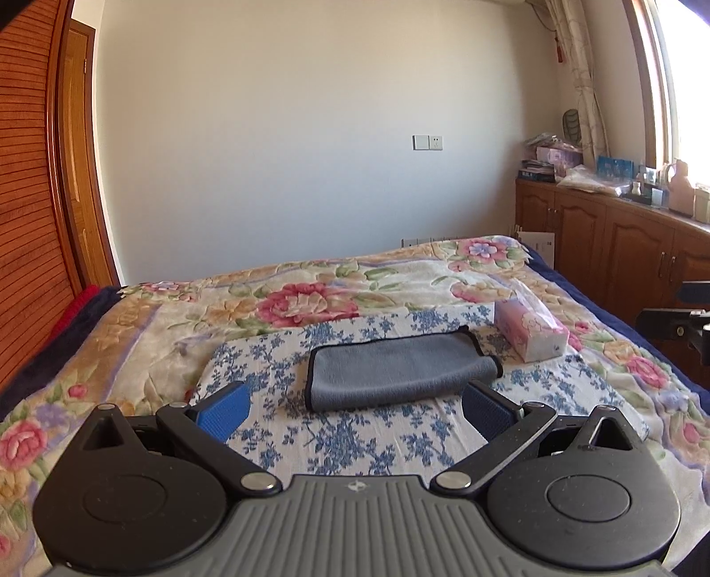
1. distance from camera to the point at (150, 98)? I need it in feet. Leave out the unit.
4.1
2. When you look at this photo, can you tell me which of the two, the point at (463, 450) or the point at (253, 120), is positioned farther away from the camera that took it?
point at (253, 120)
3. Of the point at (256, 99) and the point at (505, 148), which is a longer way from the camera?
point at (505, 148)
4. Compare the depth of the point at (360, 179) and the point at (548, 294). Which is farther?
point at (360, 179)
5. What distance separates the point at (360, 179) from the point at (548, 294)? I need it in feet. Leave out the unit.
4.0
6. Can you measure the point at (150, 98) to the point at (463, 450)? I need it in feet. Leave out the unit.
6.7
